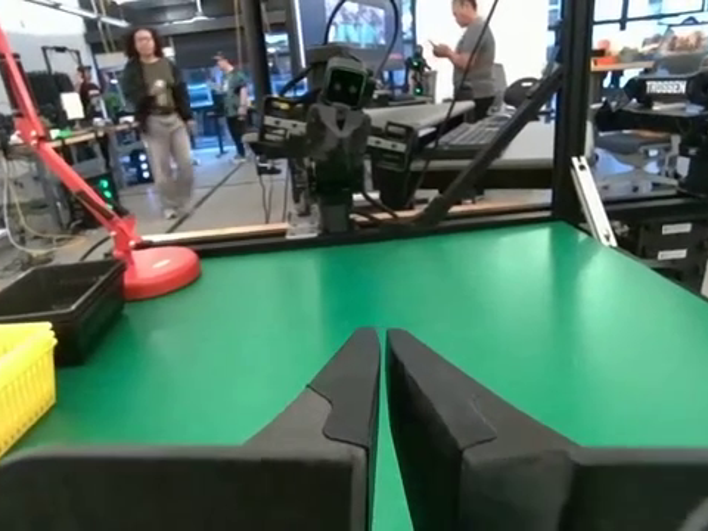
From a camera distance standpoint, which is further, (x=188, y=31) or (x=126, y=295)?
(x=188, y=31)

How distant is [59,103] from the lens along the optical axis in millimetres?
4326

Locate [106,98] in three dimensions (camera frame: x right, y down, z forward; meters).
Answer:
(-2.619, -1.774, 4.953)

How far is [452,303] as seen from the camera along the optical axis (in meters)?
0.532

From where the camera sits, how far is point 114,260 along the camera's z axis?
0.554 meters

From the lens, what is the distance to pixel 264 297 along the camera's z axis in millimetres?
587

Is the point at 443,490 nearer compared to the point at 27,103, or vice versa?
the point at 443,490

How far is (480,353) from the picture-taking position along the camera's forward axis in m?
0.428

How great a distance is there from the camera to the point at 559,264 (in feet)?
1.986

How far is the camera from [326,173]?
2.378 feet

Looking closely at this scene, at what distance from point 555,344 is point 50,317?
460mm

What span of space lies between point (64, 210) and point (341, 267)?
4655mm

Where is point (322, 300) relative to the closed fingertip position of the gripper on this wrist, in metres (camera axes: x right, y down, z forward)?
(-0.044, 0.021, 0.454)

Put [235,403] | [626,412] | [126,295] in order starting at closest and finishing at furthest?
[626,412]
[235,403]
[126,295]

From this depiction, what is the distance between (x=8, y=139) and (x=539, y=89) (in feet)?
13.440

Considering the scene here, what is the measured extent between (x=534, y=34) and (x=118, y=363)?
4536 mm

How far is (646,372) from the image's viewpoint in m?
0.383

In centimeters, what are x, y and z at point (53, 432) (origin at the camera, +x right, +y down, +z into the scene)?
(-23.8, 13.3, 36.5)

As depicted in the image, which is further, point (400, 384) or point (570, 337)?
point (570, 337)

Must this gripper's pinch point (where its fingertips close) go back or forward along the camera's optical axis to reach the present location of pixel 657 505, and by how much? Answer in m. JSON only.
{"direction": "back", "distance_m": 0.073}

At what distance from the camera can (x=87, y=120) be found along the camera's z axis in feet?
15.356

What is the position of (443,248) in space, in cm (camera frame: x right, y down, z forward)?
(12.8, -2.4, 69.6)

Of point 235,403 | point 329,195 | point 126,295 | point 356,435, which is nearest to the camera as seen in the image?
point 356,435

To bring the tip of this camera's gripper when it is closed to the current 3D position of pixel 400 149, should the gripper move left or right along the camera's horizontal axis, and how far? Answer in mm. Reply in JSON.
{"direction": "right", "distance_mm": 50}

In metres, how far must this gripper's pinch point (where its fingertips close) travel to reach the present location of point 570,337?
0.387

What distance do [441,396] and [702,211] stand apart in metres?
0.909

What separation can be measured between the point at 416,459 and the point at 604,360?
38.2 centimetres
